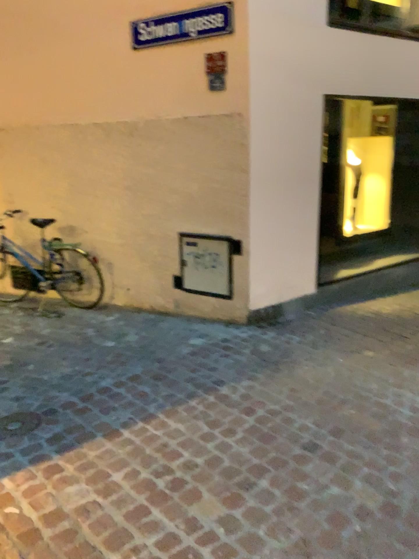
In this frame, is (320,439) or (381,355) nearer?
(320,439)

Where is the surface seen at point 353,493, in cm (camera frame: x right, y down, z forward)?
(61, 92, 195)

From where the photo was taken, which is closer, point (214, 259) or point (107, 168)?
point (214, 259)

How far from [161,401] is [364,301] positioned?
2539mm

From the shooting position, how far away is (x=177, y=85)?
12.3 feet

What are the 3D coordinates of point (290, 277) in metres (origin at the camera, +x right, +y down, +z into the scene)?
(0.71, 0.03, 4.07)

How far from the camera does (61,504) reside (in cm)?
190

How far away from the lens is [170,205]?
406cm

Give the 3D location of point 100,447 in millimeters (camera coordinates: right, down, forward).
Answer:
(-528, 850, 2279)

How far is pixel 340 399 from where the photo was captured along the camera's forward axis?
8.96 ft

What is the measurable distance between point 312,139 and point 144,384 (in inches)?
94.7

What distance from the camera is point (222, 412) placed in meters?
2.59

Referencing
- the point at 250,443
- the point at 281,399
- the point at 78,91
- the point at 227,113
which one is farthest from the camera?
the point at 78,91

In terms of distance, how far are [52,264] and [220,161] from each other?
2.14 m

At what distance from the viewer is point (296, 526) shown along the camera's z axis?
1.77 meters

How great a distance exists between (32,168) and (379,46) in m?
3.55

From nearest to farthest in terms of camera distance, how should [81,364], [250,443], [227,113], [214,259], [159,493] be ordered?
[159,493] < [250,443] < [81,364] < [227,113] < [214,259]

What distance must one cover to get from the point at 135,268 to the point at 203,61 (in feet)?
6.31

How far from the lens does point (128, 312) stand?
14.8 ft

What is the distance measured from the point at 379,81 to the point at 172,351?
300 cm

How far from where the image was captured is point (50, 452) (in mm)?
2252

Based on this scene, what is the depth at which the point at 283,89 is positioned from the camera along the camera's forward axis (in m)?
3.60

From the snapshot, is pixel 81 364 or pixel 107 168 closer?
pixel 81 364
